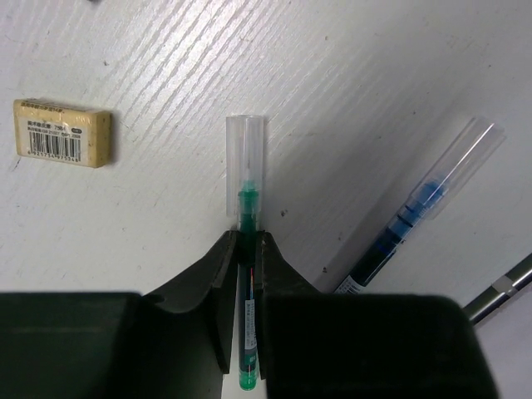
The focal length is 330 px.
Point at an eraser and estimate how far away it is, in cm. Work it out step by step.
Pixel: (54, 132)
Edge pixels: (56, 160), (65, 105)
Apparent size = √((65 - 56)² + (160 - 105)²) = 56 px
Physical size ≈ 2.2 cm
Distance = focal length × physical size / apparent size = 330 × 2.2 / 56 = 13.0 cm
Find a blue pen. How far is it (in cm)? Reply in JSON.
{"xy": [480, 137], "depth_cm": 13.2}
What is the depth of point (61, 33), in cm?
12.5
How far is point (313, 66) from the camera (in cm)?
12.6
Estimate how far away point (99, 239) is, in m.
0.155
